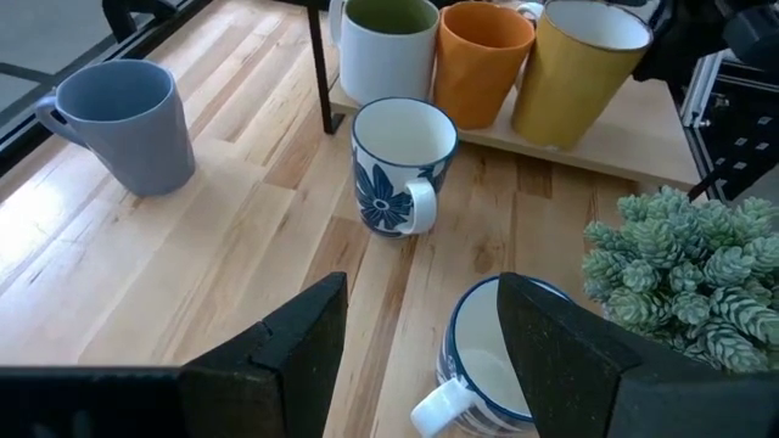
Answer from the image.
- Which way should a wrist camera swing, right or left, to re-center its view from the blue-grey coffee mug at <117, 101> to the orange mug at <485, 32>?
1. left 2. right
- 2
- Splitting the photo into two halves along a vertical line through the gripper, is the yellow mug at <604, 28> missing from the left or right part?
1. left 2. right
- 1
- Suppose the blue-grey coffee mug at <117, 101> was accidentally set down in the orange mug at <485, 32>'s spot. To return it, should it go right or left in this view?
1. left 2. right
- 1
- Would the centre of the photo get closer to the yellow mug at <604, 28> if the yellow mug at <604, 28> were nudged slightly rightward?
1. yes 2. no
- 2
